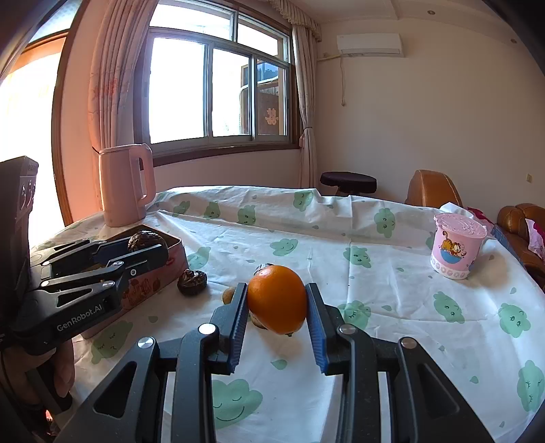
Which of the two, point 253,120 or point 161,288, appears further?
point 253,120

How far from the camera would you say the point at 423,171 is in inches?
44.34

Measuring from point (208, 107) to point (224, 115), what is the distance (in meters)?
0.220

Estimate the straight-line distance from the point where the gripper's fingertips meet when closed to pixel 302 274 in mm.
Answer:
156

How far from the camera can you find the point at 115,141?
78.4 centimetres

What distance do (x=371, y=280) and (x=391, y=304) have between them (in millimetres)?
51

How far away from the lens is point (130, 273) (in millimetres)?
122

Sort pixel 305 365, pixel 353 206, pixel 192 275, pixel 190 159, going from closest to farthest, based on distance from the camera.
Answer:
pixel 305 365, pixel 192 275, pixel 353 206, pixel 190 159

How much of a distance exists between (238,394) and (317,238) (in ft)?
0.985

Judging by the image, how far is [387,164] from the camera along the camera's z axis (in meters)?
2.030

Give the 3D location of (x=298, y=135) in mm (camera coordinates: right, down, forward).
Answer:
(271, -1158, 2240)

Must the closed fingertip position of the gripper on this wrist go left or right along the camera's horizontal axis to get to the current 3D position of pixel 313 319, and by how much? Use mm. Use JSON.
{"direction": "right", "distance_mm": 17}

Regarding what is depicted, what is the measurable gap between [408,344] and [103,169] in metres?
0.645

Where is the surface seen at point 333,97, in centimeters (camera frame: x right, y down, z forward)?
(71.7, -167.7, 208.8)

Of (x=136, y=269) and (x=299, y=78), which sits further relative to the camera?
(x=299, y=78)

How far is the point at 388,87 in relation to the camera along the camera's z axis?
165.2 cm

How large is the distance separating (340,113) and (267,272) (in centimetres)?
262.3

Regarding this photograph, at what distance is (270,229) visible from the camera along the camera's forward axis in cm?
42.4

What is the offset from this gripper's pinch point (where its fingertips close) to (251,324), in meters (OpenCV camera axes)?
(-0.025, 0.057, 0.074)

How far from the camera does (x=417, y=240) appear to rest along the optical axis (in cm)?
33.6

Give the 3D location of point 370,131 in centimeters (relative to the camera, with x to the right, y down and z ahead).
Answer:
(109.4, -118.5, 200.9)

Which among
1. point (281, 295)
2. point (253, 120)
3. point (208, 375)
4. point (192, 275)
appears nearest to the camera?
point (208, 375)

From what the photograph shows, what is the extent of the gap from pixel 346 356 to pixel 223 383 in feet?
0.421

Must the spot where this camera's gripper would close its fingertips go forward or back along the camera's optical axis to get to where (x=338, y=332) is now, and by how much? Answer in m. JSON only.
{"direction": "back", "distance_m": 0.055}

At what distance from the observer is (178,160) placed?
48.85 inches

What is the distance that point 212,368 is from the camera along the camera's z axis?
66 mm

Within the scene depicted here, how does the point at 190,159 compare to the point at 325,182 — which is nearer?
the point at 190,159
